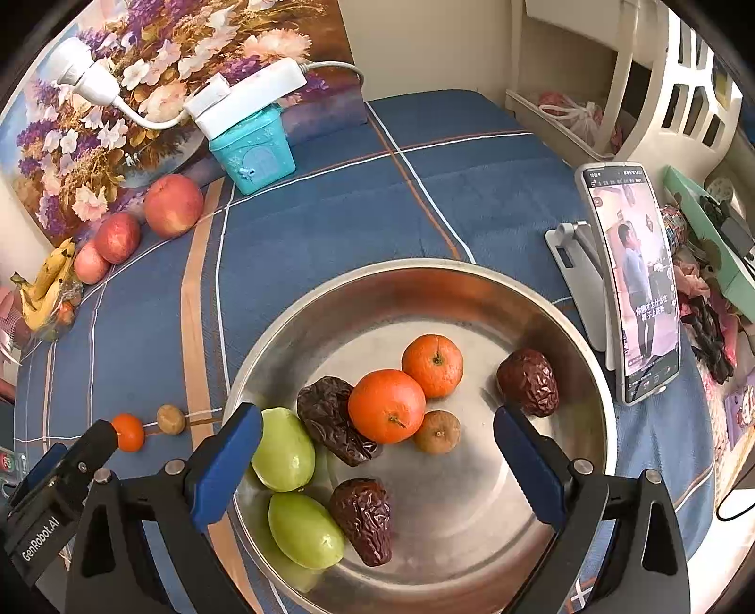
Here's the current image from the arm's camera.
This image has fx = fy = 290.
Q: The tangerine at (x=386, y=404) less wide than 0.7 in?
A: no
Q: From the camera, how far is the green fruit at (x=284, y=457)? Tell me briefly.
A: Looking through the camera, the green fruit at (x=284, y=457) is about 5.3 in away.
